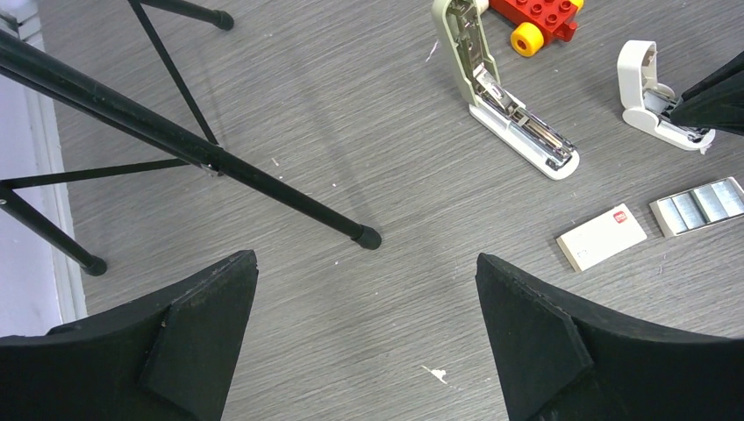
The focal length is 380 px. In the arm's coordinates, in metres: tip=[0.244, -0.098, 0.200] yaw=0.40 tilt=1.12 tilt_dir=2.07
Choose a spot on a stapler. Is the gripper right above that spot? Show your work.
Stapler: pixel (499, 110)
Spot straight below the gripper: (412, 282)
Offset right in the image ≈ 0.080 m
Offset up in the image ≈ 0.138 m
Image right, in the arm's axes = (cos(yaw), sin(yaw)) = (cos(0.40), sin(0.40)) = (0.921, 0.389)
Image up, in the arm's axes = (-sin(yaw), cos(yaw)) = (-0.389, 0.921)
Move = offset right × image right + offset up × image up = 0.080 × (0.921, 0.389) + 0.138 × (-0.389, 0.921) = (0.020, 0.158) m
Target = tip + move = (0.244, -0.098) + (0.020, 0.158) = (0.264, 0.060) m
Length of the move = √(0.020² + 0.158²) = 0.159 m
Lined up (within 0.02 m)? 0.159 ≥ 0.02, so no
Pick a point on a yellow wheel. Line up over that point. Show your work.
Yellow wheel: pixel (528, 39)
Spot straight below the gripper: (412, 282)
Offset right in the image ≈ 0.109 m
Offset up in the image ≈ 0.201 m
Image right, in the arm's axes = (cos(yaw), sin(yaw)) = (cos(0.40), sin(0.40)) = (0.921, 0.389)
Image up, in the arm's axes = (-sin(yaw), cos(yaw)) = (-0.389, 0.921)
Move = offset right × image right + offset up × image up = 0.109 × (0.921, 0.389) + 0.201 × (-0.389, 0.921) = (0.022, 0.228) m
Target = tip + move = (0.244, -0.098) + (0.022, 0.228) = (0.266, 0.130) m
Length of the move = √(0.022² + 0.228²) = 0.229 m
Lined up before the move (within 0.02 m)? 0.229 ≥ 0.02, so no
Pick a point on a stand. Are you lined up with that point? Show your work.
Stand: pixel (29, 66)
Spot straight below the gripper: (412, 282)
Offset right in the image ≈ -0.136 m
Offset up in the image ≈ 0.080 m
Image right, in the arm's axes = (cos(yaw), sin(yaw)) = (cos(0.40), sin(0.40)) = (0.921, 0.389)
Image up, in the arm's axes = (-sin(yaw), cos(yaw)) = (-0.389, 0.921)
Move = offset right × image right + offset up × image up = -0.136 × (0.921, 0.389) + 0.080 × (-0.389, 0.921) = (-0.156, 0.021) m
Target = tip + move = (0.244, -0.098) + (-0.156, 0.021) = (0.088, -0.077) m
Length of the move = √((-0.156)² + 0.021²) = 0.157 m
Lined up (within 0.02 m)? 0.157 ≥ 0.02, so no
